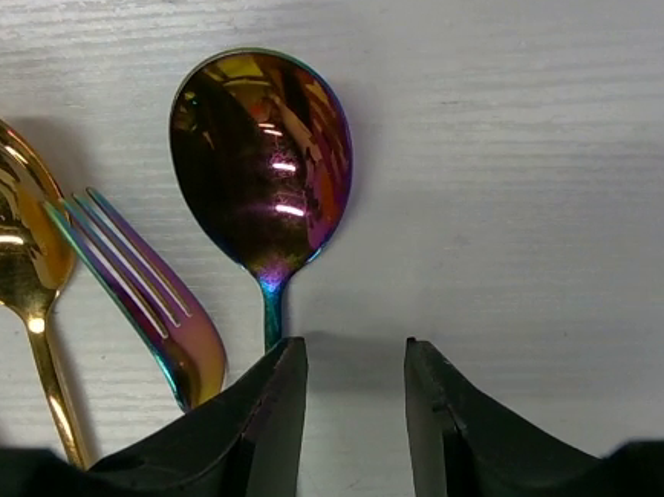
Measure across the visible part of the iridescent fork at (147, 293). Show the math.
Actual size ≈ 1.5 cm
Endpoints: (122, 310), (175, 276)
Size in the image = sqrt((175 - 122)^2 + (310 - 276)^2) = 63 px
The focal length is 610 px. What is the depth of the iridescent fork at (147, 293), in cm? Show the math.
Distance from the camera = focal length * actual size / size in the image = 610 * 1.5 / 63 = 14.5 cm
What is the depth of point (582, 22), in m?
0.135
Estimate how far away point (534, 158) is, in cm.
14.2
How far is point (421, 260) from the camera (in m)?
0.148
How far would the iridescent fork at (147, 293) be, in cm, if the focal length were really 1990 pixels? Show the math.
Distance from the camera = focal length * actual size / size in the image = 1990 * 1.5 / 63 = 47.4 cm
